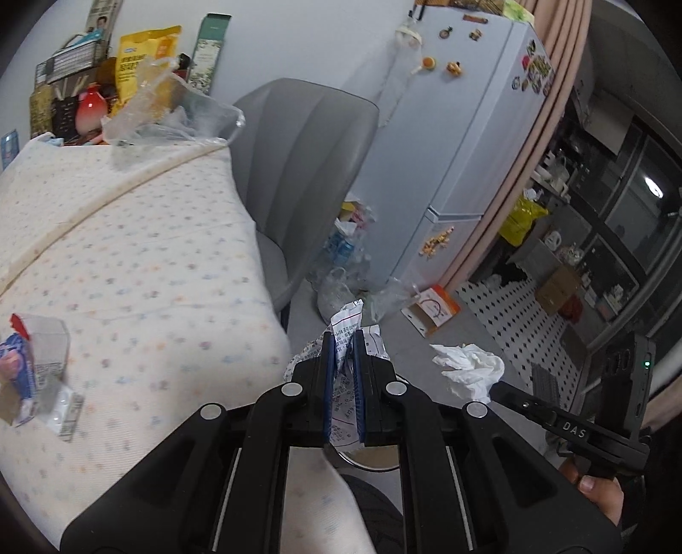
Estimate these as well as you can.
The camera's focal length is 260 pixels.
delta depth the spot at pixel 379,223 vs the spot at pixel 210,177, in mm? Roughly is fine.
810mm

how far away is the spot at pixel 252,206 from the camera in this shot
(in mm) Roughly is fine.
741mm

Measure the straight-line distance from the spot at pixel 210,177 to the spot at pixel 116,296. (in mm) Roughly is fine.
248mm

